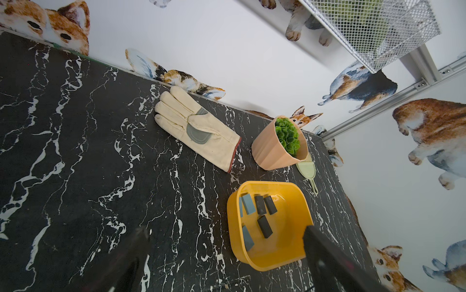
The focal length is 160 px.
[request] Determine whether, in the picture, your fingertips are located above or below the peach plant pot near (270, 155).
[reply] below
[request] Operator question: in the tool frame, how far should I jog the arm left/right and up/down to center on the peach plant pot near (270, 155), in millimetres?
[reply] right by 118 millimetres / down by 143 millimetres
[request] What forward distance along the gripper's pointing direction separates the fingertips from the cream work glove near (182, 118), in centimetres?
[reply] 34.3 centimetres
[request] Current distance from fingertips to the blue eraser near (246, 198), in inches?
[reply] 13.4 inches
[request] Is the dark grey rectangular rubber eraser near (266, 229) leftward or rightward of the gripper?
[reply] right
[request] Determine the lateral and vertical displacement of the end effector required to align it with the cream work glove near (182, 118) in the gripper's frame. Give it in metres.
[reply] left by 0.119 metres / down by 0.050 metres
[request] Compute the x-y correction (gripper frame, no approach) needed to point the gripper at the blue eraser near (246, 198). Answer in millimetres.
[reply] right by 48 millimetres / down by 223 millimetres
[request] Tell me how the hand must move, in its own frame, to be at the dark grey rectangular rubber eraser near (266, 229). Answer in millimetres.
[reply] right by 97 millimetres / down by 281 millimetres / forward by 212 millimetres
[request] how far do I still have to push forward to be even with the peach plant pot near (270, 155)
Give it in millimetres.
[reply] 321 millimetres
